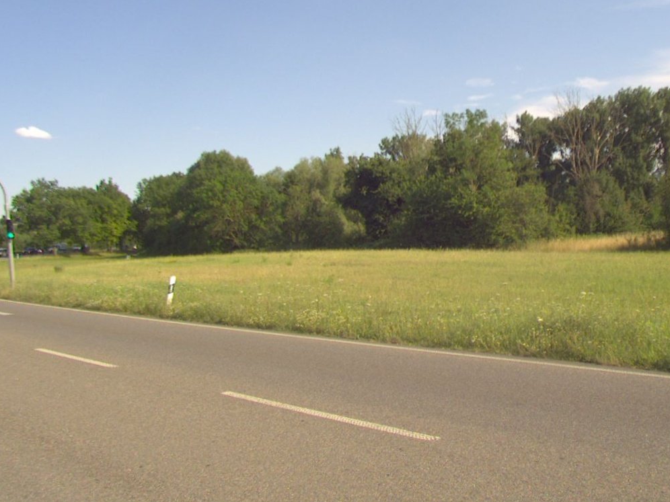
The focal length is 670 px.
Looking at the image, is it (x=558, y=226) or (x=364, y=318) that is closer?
(x=364, y=318)

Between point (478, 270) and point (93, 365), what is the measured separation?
657 inches

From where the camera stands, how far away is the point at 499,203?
6067 centimetres

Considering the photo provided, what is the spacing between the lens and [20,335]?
1482cm

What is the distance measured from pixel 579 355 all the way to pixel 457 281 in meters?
12.2

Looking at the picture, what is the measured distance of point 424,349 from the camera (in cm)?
1036

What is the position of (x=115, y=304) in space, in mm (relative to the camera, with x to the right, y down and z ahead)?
(-6334, 1537, 20892)

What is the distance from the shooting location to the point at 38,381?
912cm

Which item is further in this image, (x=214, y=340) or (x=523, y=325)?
(x=214, y=340)

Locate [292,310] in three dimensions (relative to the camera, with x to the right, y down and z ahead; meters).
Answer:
(-0.88, 1.27, 15.03)

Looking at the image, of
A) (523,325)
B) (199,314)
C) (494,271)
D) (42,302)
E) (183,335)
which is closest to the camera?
(523,325)

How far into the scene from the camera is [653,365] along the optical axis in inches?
310

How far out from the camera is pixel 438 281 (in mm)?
21166

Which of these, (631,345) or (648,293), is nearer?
(631,345)

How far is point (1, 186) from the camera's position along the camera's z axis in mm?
32665

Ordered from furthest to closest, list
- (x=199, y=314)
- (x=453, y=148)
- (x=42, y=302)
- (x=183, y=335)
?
1. (x=453, y=148)
2. (x=42, y=302)
3. (x=199, y=314)
4. (x=183, y=335)

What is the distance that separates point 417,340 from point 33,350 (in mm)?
6464

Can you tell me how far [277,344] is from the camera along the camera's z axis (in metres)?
11.9

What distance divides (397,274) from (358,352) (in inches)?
558

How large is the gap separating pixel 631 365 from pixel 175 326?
10.7 metres

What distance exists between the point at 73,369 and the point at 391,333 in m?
4.89

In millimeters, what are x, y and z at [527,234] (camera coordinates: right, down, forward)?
(16404, -1318, 55405)

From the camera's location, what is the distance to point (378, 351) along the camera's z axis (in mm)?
10495
